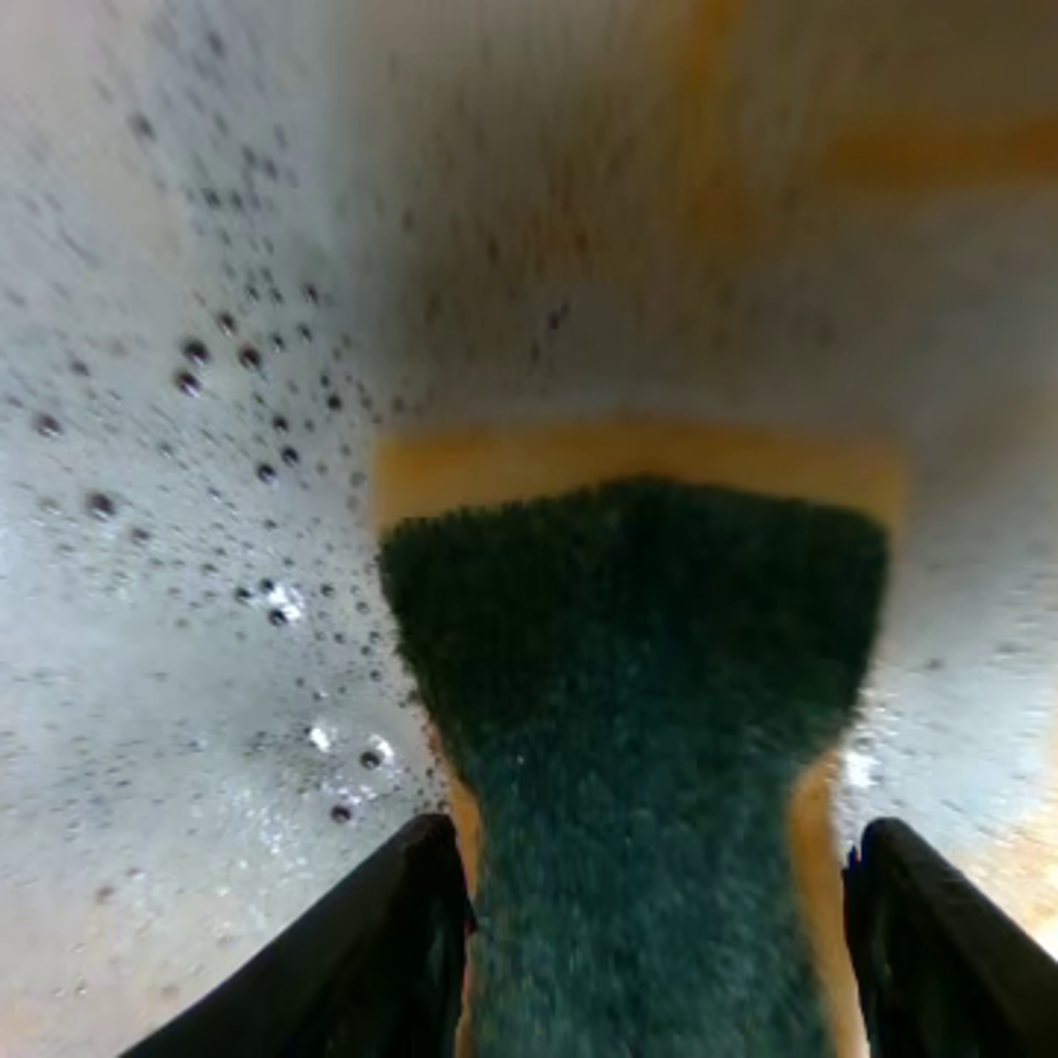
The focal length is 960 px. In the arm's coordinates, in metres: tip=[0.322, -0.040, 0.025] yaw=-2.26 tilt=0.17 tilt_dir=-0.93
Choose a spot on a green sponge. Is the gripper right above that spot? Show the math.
Green sponge: at (636, 706)
Going straight down, the gripper lands at: (641, 767)
Error right in the image ≈ -0.001 m
Error up in the image ≈ 0.008 m
Image right, in the arm's axes = (cos(yaw), sin(yaw)) = (cos(-2.26), sin(-2.26)) = (-0.636, -0.772)
Image up, in the arm's axes = (-sin(yaw), cos(yaw)) = (0.772, -0.636)
Move = error right * image right + error up * image up = -0.001 * (-0.636, -0.772) + 0.008 * (0.772, -0.636) = (0.007, -0.004) m
Goal = tip + move = (0.322, -0.040) + (0.007, -0.004) = (0.329, -0.044) m
Distance to move = sqrt(0.007^2 + (-0.004)^2) = 0.008 m
Lined up (within 0.02 m)? 0.008 < 0.02, so yes
